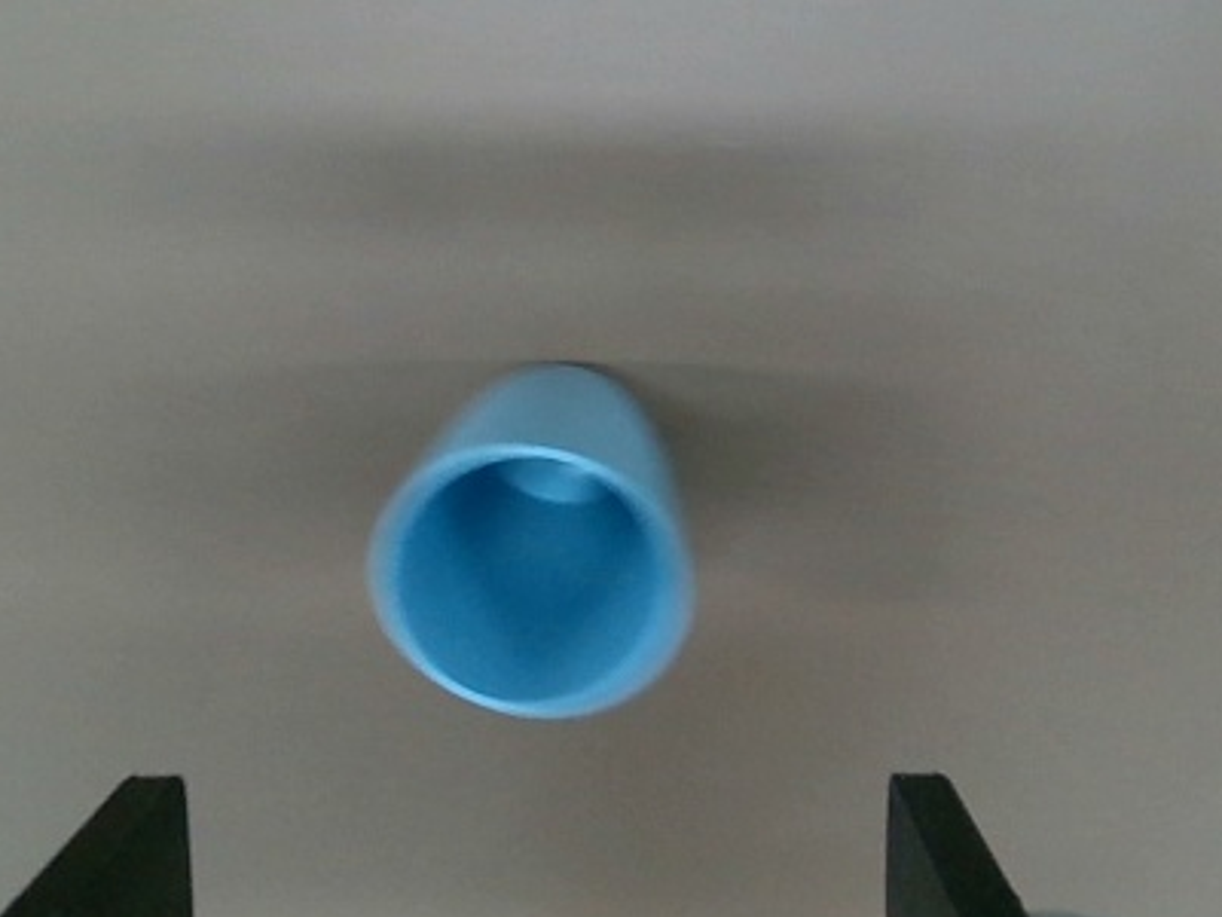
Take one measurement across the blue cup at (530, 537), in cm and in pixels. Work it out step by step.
True size ≈ 8.6 cm
Endpoints: (433, 440), (662, 669)
Size in pixels = √((662 - 433)² + (669 - 440)²) = 324 px
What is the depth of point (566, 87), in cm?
36.7
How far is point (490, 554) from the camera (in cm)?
38.6
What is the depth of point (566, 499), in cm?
41.2
